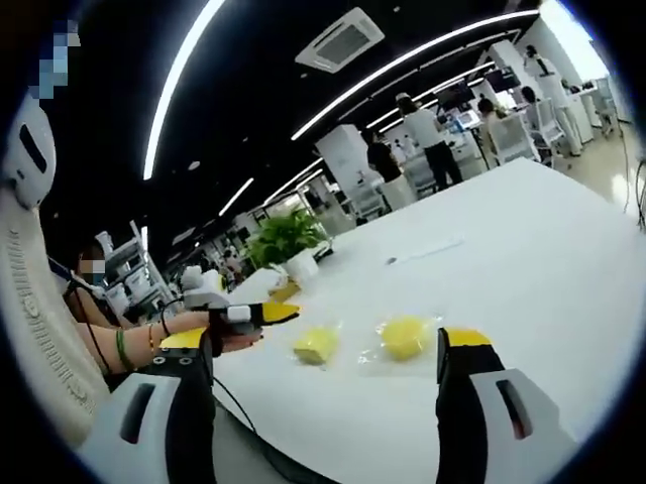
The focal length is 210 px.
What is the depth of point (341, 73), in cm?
279.7
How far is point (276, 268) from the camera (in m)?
1.078
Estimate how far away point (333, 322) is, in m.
0.529
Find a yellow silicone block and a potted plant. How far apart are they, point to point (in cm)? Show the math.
Yellow silicone block: pixel (315, 348), depth ≈ 39.4 cm
Potted plant: pixel (286, 239), depth ≈ 90.2 cm
Gap across the image ≈ 26.4 cm
Depth gap = 90.2 - 39.4 = 50.8 cm
Total distance = sqrt(gap across the image^2 + depth gap^2) = sqrt(26.4^2 + 50.8^2) = 57.3 cm
